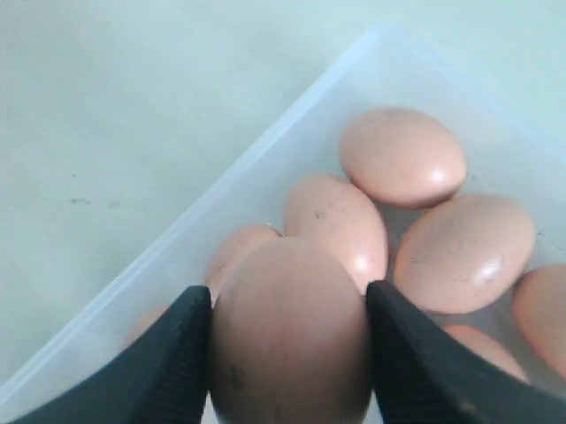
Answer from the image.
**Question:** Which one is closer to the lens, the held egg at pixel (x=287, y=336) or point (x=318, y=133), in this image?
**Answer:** the held egg at pixel (x=287, y=336)

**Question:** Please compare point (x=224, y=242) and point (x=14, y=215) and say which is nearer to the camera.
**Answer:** point (x=224, y=242)

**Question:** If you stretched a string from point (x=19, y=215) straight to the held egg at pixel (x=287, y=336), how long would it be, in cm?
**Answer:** 25.1 centimeters

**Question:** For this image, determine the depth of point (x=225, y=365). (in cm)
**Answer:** 9.5 centimeters

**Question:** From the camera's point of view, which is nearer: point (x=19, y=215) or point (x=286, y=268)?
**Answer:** point (x=286, y=268)

